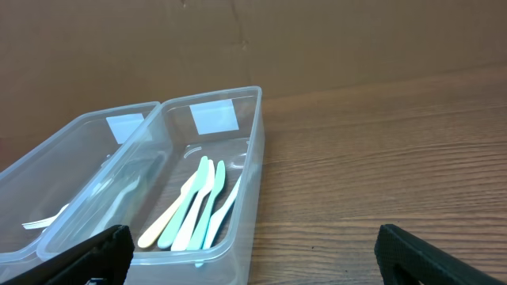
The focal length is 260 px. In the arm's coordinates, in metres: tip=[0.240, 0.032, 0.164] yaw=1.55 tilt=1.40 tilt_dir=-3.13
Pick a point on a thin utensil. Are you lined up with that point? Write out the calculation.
Thin utensil: pixel (146, 240)
Where the gripper would land if it went straight down: below the picture
Error right in the picture: about -0.176 m
Error up in the picture: about 0.141 m
Picture right, in the arm's axes = (cos(yaw), sin(yaw)) = (cos(1.55), sin(1.55)) = (0.021, 1.000)
Picture up, in the arm's axes = (-sin(yaw), cos(yaw)) = (-1.000, 0.021)
Move = error right * picture right + error up * picture up = -0.176 * (0.021, 1.000) + 0.141 * (-1.000, 0.021) = (-0.145, -0.173) m
Goal = tip + move = (0.240, 0.032) + (-0.145, -0.173) = (0.095, -0.141) m
Distance to move = sqrt((-0.145)^2 + (-0.173)^2) = 0.226 m
Lined up (within 0.02 m)? 0.226 >= 0.02, so no
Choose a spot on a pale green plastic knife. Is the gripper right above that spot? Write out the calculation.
Pale green plastic knife: pixel (169, 233)
Where the gripper would land if it went straight down: below the picture
Error right in the picture: about -0.146 m
Error up in the picture: about 0.148 m
Picture right, in the arm's axes = (cos(yaw), sin(yaw)) = (cos(1.55), sin(1.55)) = (0.021, 1.000)
Picture up, in the arm's axes = (-sin(yaw), cos(yaw)) = (-1.000, 0.021)
Move = error right * picture right + error up * picture up = -0.146 * (0.021, 1.000) + 0.148 * (-1.000, 0.021) = (-0.151, -0.143) m
Goal = tip + move = (0.240, 0.032) + (-0.151, -0.143) = (0.089, -0.111) m
Distance to move = sqrt((-0.151)^2 + (-0.143)^2) = 0.208 m
Lined up (within 0.02 m)? 0.208 >= 0.02, so no
